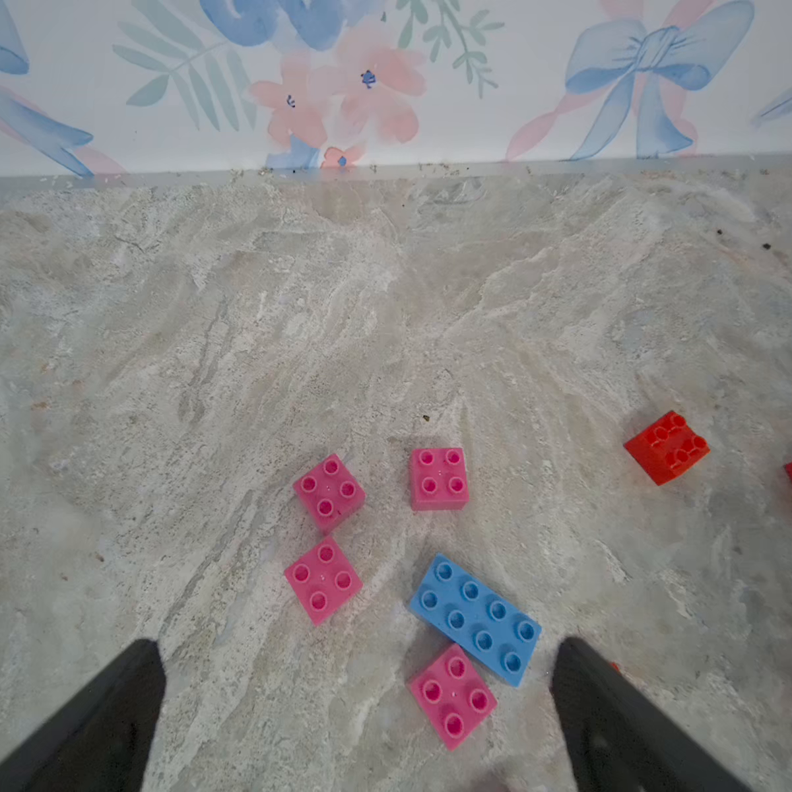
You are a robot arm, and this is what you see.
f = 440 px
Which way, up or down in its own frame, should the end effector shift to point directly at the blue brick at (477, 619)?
Down
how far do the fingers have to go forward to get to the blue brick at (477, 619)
10 cm
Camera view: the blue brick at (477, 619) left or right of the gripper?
Right
